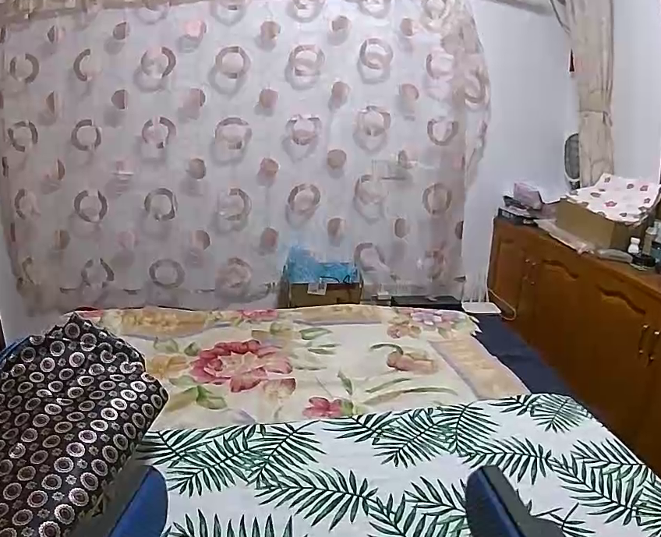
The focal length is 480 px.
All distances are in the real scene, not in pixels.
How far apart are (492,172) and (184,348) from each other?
166.0 centimetres

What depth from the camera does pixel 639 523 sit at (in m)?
0.327

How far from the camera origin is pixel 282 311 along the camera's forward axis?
4.889 ft

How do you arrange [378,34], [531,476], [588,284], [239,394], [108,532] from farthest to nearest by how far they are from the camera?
[378,34]
[588,284]
[239,394]
[531,476]
[108,532]

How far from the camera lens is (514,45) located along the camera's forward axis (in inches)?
79.99

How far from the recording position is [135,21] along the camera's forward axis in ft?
5.674

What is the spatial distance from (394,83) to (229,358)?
56.79 inches

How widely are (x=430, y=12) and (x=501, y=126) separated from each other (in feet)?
2.074

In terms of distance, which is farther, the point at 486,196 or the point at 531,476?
the point at 486,196

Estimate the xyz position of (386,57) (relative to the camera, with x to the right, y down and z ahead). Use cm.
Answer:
(24.5, -93.7, 196.6)

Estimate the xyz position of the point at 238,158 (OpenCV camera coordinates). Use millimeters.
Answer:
(-383, -472, 1976)

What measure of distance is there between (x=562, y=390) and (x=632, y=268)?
0.703 meters

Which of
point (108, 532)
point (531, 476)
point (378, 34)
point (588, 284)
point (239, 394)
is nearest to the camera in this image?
point (108, 532)

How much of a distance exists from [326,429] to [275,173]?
167.6 centimetres

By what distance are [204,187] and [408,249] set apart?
94.0 cm

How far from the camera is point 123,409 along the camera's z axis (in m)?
0.374

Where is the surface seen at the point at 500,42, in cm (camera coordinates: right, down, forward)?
(79.8, -110.5, 201.7)

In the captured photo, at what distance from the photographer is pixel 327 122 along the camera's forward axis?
2.011 m

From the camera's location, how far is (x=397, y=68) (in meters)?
1.985

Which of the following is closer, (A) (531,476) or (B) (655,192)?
(A) (531,476)

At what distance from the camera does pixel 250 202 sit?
2031mm

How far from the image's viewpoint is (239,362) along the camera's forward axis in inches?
44.94

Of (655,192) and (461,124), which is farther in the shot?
(461,124)
